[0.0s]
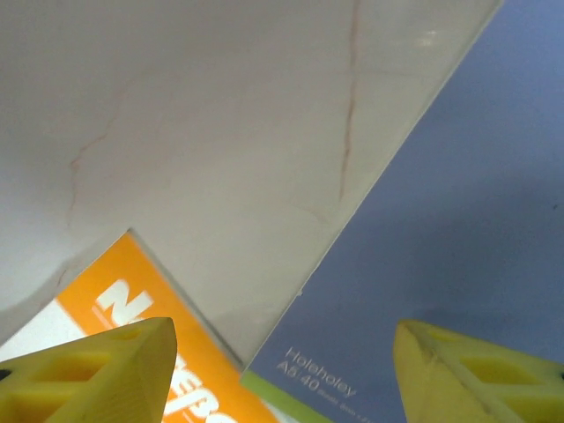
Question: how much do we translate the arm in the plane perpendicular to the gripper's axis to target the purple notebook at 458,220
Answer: right: 4.8 cm, up: 2.7 cm

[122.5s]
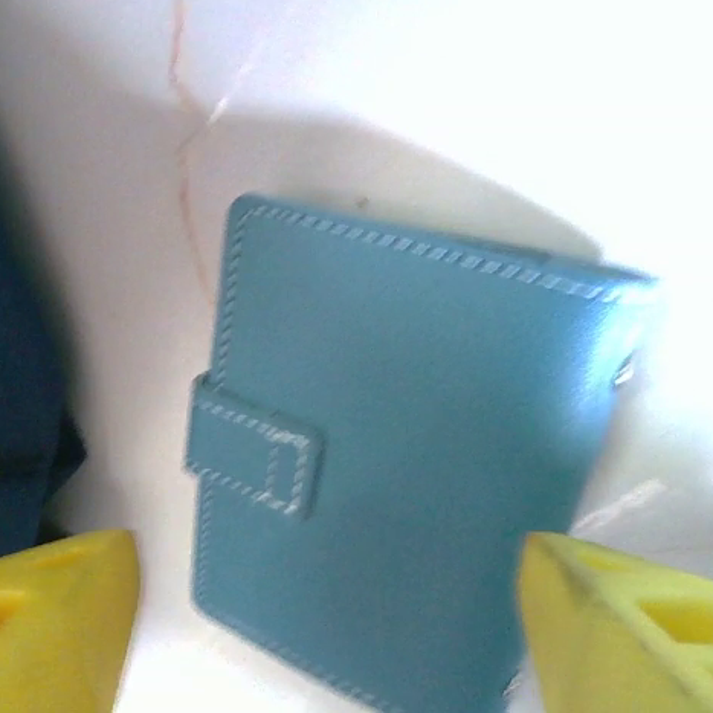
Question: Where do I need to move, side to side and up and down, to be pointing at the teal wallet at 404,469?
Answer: right: 1.3 cm, up: 0.2 cm

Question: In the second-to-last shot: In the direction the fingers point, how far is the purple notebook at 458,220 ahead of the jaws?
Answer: 1.6 cm

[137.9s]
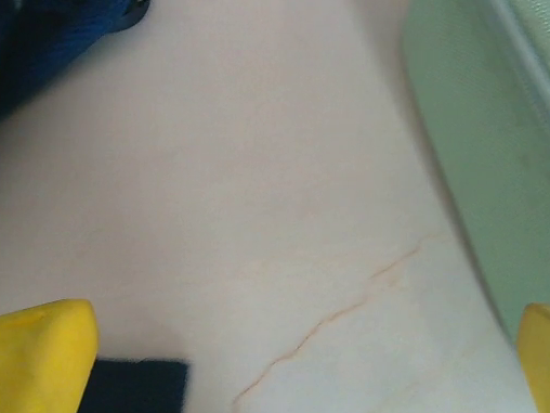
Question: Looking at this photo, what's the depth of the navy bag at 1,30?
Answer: 18.9 cm

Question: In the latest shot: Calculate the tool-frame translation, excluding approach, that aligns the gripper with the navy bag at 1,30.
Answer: left: 13.7 cm, up: 4.4 cm

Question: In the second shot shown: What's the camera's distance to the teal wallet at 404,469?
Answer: 11.0 cm

